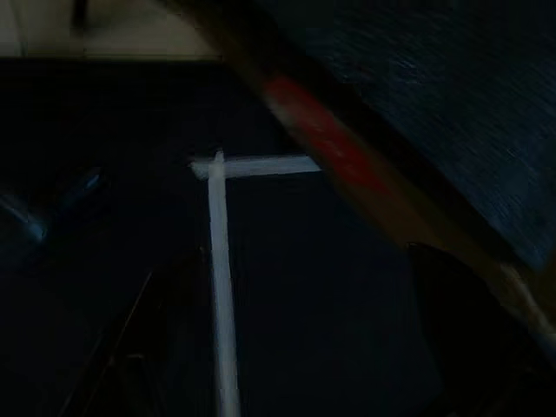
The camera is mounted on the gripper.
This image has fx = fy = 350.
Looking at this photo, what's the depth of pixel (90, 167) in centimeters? 62.5 centimeters.
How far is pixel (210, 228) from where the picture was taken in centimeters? The depth is 71.8 centimeters.
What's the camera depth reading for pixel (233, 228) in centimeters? Roughly 73.2 centimeters.
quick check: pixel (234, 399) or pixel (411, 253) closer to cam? pixel (411, 253)
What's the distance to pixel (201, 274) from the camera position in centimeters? I'd estimate 10.2 centimeters.
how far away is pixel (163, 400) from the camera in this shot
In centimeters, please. Depth: 7.1 centimeters.
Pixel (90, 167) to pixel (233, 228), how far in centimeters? 29.1 centimeters or so.
